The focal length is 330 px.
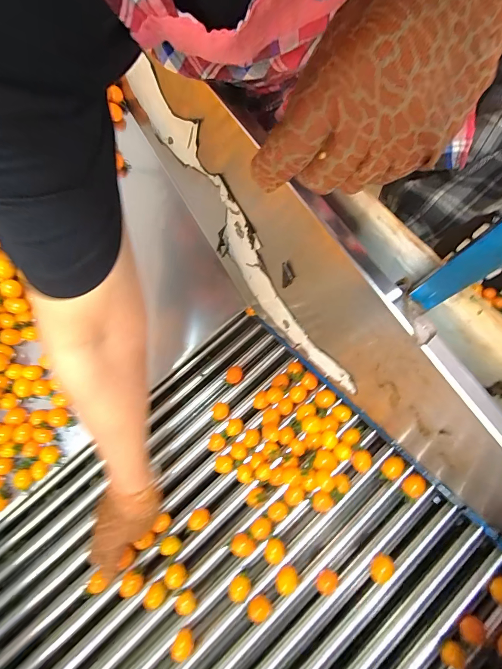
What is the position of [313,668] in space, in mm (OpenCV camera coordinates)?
(70, 377, 370)

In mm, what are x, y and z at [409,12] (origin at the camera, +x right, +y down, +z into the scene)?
(59, -119, 121)

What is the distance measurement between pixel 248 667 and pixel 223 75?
25.42 inches

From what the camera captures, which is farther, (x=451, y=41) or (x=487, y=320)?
(x=487, y=320)

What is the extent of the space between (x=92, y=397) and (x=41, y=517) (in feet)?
1.263

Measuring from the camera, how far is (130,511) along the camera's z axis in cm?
35.8

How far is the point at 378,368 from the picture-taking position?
0.381 metres

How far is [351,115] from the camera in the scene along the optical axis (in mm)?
137

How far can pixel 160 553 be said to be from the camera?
1.438 feet

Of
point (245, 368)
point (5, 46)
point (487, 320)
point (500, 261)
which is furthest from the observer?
point (245, 368)

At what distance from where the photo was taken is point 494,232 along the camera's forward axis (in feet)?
0.716

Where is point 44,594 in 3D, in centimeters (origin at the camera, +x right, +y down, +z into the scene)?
(-28.8, 36.1, 45.6)

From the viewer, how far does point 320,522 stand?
0.437 metres

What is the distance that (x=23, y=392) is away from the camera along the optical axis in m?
0.470

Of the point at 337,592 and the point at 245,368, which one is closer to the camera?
the point at 337,592

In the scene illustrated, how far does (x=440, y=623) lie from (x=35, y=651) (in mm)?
498

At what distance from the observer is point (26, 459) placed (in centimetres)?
46.2

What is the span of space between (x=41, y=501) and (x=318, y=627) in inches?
17.18

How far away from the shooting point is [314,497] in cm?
43.3

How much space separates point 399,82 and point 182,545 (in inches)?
20.55

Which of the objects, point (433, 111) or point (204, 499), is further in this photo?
point (204, 499)

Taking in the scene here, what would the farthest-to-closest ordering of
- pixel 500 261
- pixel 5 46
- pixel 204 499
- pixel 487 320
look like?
pixel 204 499
pixel 487 320
pixel 500 261
pixel 5 46

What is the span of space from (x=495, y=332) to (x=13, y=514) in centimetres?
70.9
